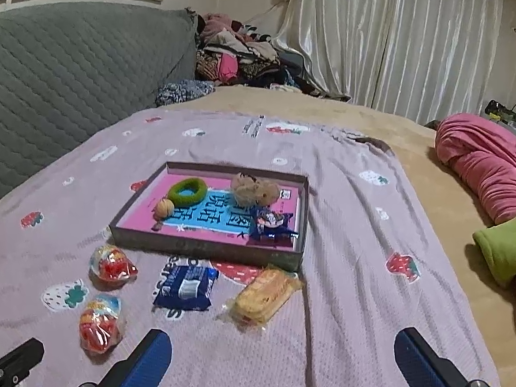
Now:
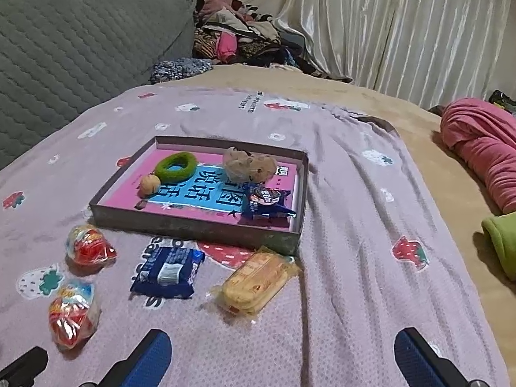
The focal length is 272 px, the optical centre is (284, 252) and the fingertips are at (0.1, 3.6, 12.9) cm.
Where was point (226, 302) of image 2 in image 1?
[240, 312]
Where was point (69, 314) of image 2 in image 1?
[99, 324]
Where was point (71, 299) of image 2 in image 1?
[102, 311]
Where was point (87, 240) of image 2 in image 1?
[111, 259]
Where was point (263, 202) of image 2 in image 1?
[268, 224]
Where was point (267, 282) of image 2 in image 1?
[274, 295]
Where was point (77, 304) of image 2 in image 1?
[106, 315]
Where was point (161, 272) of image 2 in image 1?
[181, 287]
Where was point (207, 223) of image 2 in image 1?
[219, 243]
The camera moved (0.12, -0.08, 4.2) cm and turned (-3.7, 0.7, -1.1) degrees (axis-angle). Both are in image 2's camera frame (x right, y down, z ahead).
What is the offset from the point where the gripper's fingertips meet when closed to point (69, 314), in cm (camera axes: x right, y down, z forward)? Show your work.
Same point in image 1: (99, 324)
Lens distortion: too large to triangulate
Depth by eye ~ 17.8 cm
Right of the camera ~ -18.9 cm
Down from the camera ~ 5.4 cm
Offset = (right, down, depth) - fingertips = (-18.9, 5.4, 17.8) - (0.1, 3.6, 12.9) = (-19.0, 1.8, 4.9) cm
If I closed now, would that point be between the fingertips? no
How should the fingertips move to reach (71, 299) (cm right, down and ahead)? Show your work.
Same point in image 1: (102, 311)
Lens distortion: too large to triangulate
Depth by eye ~ 18.7 cm
Right of the camera ~ -19.2 cm
Down from the camera ~ 4.2 cm
Offset = (right, down, depth) - fingertips = (-19.2, 4.2, 18.7) - (0.1, 3.6, 12.9) = (-19.3, 0.6, 5.8) cm
If I closed now, would that point be between the fingertips? no
